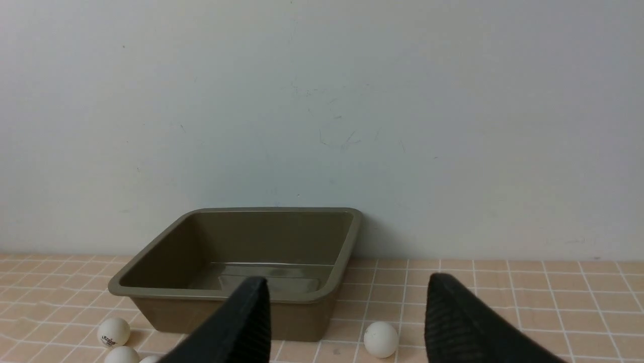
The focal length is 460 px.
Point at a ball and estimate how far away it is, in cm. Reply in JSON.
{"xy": [381, 336], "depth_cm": 52.0}
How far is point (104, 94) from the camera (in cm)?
71.8
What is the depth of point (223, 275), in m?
0.734
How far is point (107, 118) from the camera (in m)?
0.736
